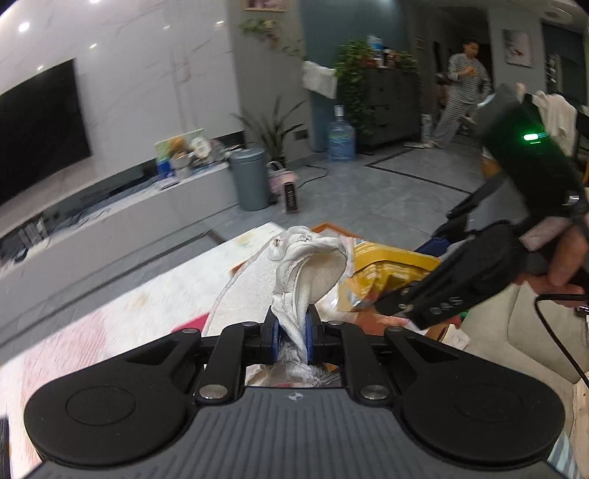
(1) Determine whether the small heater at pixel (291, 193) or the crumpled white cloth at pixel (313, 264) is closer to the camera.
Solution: the crumpled white cloth
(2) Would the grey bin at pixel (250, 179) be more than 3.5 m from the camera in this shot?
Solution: Nope.
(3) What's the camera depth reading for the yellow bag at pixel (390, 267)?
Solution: I'd estimate 0.18 m.
